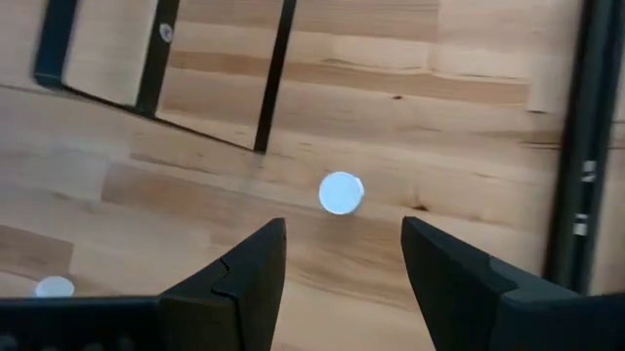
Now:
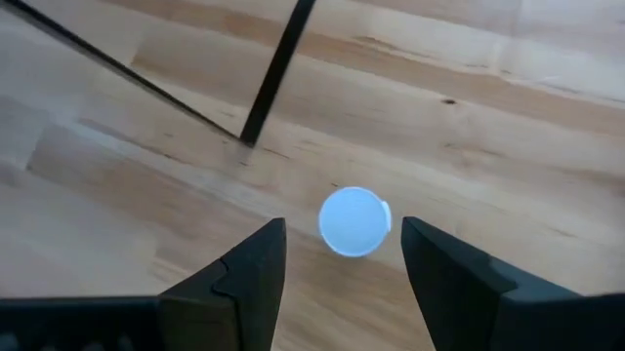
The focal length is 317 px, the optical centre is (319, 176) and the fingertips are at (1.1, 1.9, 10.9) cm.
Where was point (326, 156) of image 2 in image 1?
[317, 151]
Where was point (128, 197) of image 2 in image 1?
[181, 206]
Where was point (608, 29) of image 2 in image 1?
[503, 28]
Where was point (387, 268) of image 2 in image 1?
[369, 220]
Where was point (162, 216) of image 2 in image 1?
[209, 215]
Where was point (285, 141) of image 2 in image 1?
[287, 146]
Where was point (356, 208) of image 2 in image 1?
[340, 184]
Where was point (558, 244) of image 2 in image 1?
[484, 185]
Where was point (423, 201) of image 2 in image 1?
[389, 172]
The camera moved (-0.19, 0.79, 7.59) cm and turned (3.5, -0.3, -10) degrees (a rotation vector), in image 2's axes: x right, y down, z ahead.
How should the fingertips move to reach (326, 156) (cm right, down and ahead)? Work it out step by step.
Match in image 1: (317, 151)
Lens distortion: small, but the shift is too small to rely on once the turn is undone
Depth by eye ≈ 19.0 cm
Right of the camera = (x - centre x) × depth / focal length = (326 - 319) × 19.0 / 317 = 0.4 cm
Down from the camera = (y - centre y) × depth / focal length = (156 - 176) × 19.0 / 317 = -1.2 cm
From the fingertips = (right, down, depth) - fingertips = (0.4, -1.2, 19.0) - (1.1, 1.9, 10.9) = (-0.7, -3.1, 8.1) cm
Between the fingers? no
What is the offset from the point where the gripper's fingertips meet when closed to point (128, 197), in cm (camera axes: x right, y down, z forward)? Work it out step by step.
Match in image 1: (181, 206)
Lens distortion: small
Without the rotation = (181, 206) rotated by (-3.5, 0.3, 10) degrees = (177, 201)
Shift in x = 177 - 128 = 49 px
Pixels from centre = 177 - 319 = -142 px
Depth = (focal length × move right - pixels from centre × move ahead) / shift = (317 × (-0.19) - (-142) × 7.59) / 49 = (-60.23 - (-1077.78)) / 49 = 1017.55 / 49 = 20.8 cm
Right of the camera ≈ -12.7 cm
Down from the camera ≈ 1.4 cm
From the fingertips = (right, down, depth) - fingertips = (-12.7, 1.4, 20.8) - (1.1, 1.9, 10.9) = (-13.8, -0.5, 9.9) cm
Between the fingers? no
